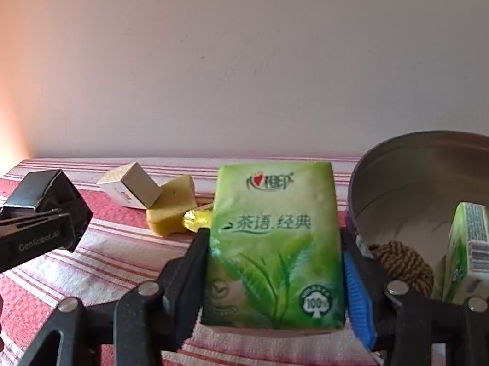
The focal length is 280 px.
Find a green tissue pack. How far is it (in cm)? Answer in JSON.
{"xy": [275, 273], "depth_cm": 9.4}
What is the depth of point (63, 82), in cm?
37.5
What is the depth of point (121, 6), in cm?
30.4
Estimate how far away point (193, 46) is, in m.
0.326
